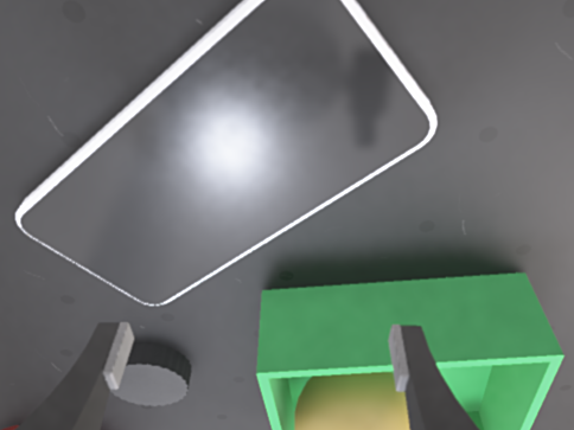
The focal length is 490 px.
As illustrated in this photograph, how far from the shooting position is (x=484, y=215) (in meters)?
0.185

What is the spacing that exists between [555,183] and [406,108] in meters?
0.071

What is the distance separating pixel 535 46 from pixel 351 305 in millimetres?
117

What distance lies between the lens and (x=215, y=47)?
0.440ft

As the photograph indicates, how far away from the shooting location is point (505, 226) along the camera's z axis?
18.9 centimetres

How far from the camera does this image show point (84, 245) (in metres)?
0.186

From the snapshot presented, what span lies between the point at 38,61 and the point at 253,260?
0.342 ft

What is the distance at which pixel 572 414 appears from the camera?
0.950 ft

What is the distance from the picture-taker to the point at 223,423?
0.981 feet

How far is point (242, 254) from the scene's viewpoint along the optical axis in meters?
0.189

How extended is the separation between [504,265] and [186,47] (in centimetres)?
15.3

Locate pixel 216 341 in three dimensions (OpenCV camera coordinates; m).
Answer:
(-0.034, 0.062, 0.242)

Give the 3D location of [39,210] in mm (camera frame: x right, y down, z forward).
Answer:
(-87, -2, 175)

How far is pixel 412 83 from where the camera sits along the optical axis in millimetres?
142
